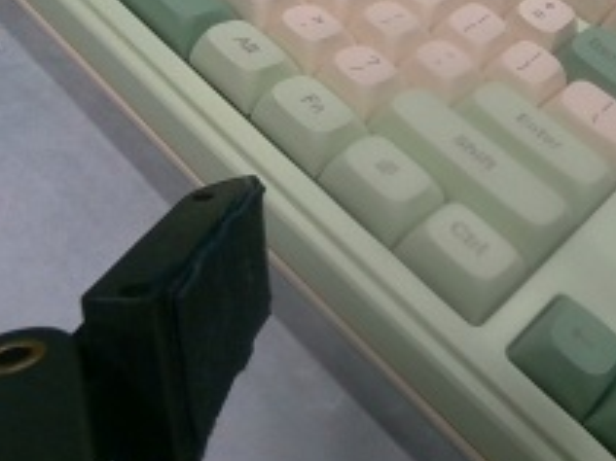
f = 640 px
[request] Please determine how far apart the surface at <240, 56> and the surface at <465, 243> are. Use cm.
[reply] 6.8 cm
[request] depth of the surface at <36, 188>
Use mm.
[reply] 159 mm
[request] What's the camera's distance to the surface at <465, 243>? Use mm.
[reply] 125 mm
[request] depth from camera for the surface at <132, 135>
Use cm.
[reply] 17.1 cm
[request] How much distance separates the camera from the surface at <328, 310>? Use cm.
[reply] 13.9 cm
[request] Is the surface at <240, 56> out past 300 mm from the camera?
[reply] no
